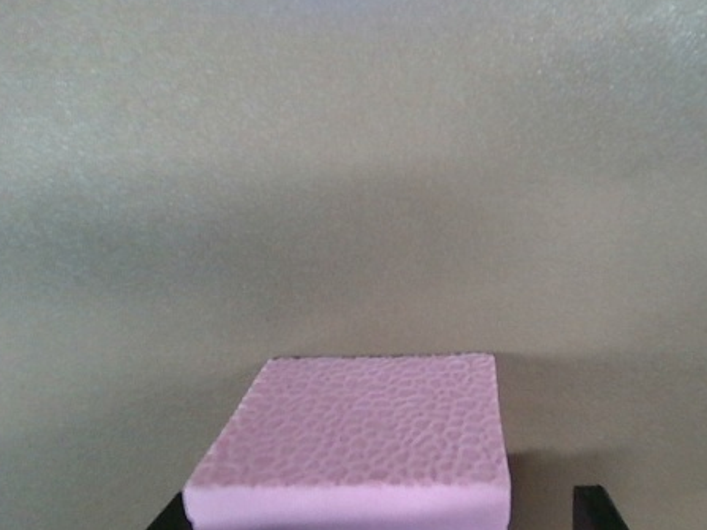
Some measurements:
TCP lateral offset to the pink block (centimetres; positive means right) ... -0.5
